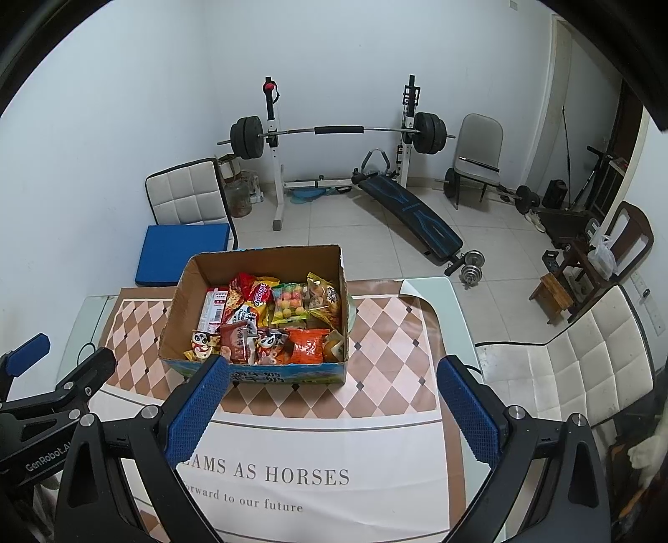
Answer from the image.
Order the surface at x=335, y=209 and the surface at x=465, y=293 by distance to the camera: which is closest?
surface at x=465, y=293
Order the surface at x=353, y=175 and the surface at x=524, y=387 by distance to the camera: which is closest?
surface at x=524, y=387
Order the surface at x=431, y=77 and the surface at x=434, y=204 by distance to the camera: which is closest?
surface at x=431, y=77
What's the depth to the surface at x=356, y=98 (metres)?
1.53
